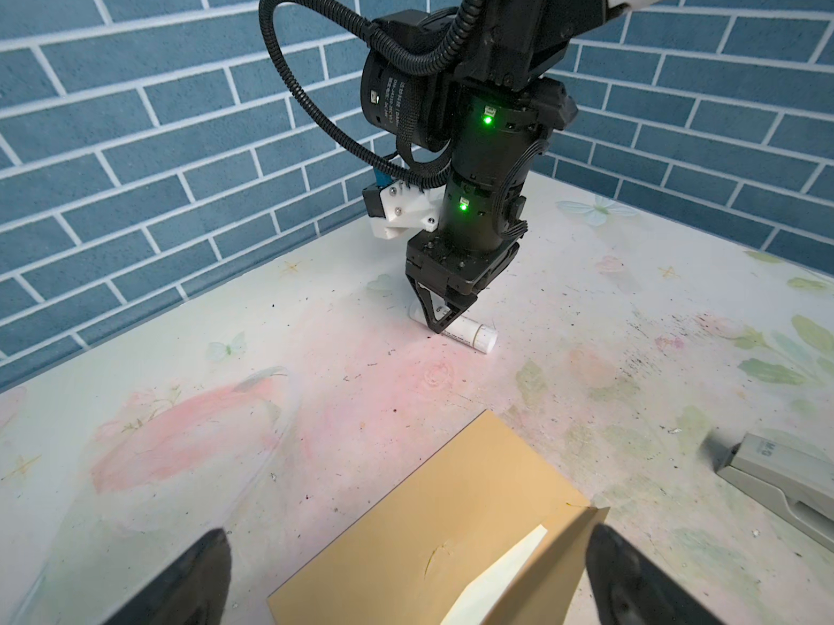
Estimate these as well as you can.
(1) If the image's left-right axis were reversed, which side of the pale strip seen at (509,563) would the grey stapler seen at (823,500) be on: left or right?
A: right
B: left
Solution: B
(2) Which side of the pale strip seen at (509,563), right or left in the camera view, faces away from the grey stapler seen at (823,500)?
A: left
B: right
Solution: A
